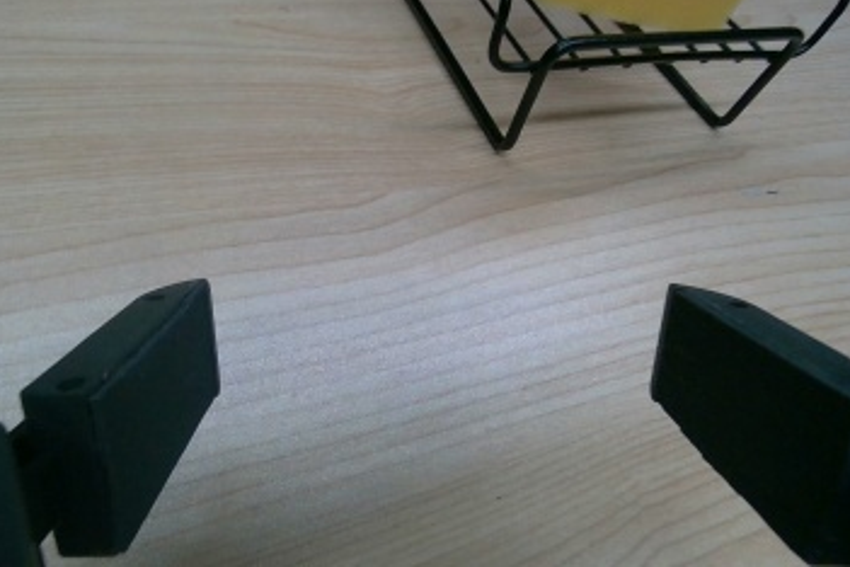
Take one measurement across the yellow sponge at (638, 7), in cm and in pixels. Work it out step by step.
Physical span ≈ 5.7 cm
Edge pixels: (565, 7), (734, 7)
Span in pixels = 734 − 565 = 169 px
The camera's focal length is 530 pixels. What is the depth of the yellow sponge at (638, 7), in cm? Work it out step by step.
Depth = focal length × physical span / span in pixels = 530 × 5.7 / 169 = 17.9 cm
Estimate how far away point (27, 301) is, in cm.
12.9
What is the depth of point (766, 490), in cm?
7.0
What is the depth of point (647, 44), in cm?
16.0
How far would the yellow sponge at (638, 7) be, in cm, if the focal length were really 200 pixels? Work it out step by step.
Depth = focal length × physical span / span in pixels = 200 × 5.7 / 169 = 6.7 cm
